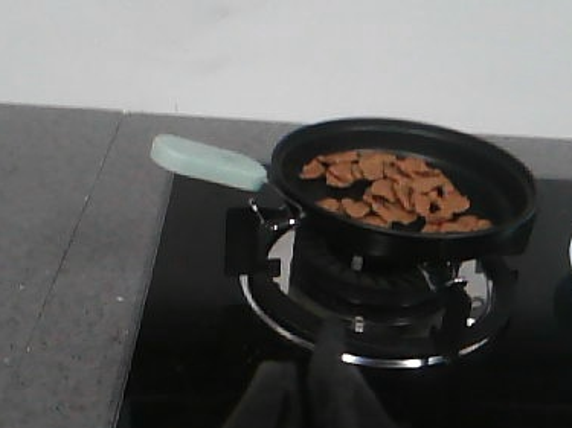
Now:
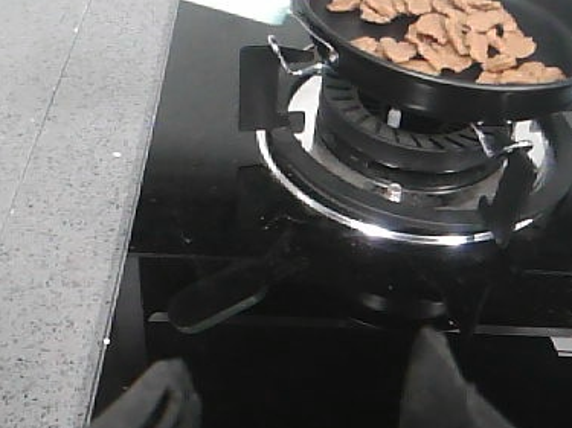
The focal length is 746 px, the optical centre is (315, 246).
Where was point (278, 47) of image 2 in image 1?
[257, 208]
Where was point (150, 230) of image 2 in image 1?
[146, 363]
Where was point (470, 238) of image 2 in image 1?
[425, 361]
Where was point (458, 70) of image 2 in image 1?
[406, 223]
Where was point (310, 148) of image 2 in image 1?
[286, 289]
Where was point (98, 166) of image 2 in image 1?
[103, 309]
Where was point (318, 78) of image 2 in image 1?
[292, 232]
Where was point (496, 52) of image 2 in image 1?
[437, 208]
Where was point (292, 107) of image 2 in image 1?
[270, 256]
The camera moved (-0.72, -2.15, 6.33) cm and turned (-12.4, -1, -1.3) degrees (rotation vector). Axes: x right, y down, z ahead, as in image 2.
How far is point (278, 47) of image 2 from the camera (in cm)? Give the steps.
Same point in image 1: (257, 208)
Lens distortion: small
Without the rotation = (257, 208) rotated by (12.4, 1, 1.3) degrees = (271, 41)
Shift in x = 271 - 278 = -7 px, too small to triangulate
Estimated depth ~ 37.0 cm
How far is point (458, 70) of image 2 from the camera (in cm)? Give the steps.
Same point in image 1: (406, 223)
Lens distortion: small
Without the rotation = (406, 223) rotated by (12.4, 1, 1.3) degrees = (425, 60)
Shift in x = 425 - 458 = -33 px
Pixels from centre = 425 - 315 = 110 px
Depth = (focal length * move right - pixels from centre * move ahead) / shift = (746 * (-0.72) - 110 * 6.33) / (-33) = (-537.12 - 696.3) / (-33) = -1233.42 / (-33) = 37.4 cm
